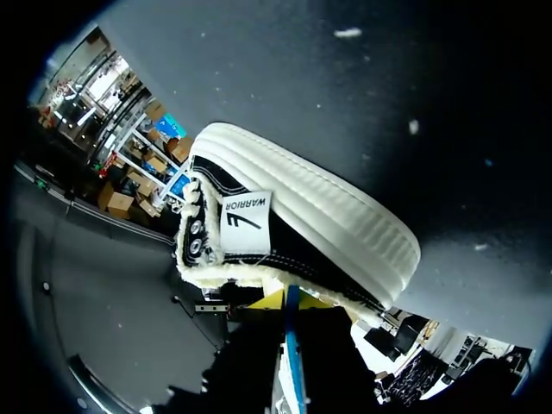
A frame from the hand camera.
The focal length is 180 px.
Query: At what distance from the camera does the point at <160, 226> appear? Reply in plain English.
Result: Estimated at 356.1cm.
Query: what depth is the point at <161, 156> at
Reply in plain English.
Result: The point at <161, 156> sits about 213.6cm away.
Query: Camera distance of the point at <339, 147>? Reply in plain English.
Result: Close to 6.6cm.
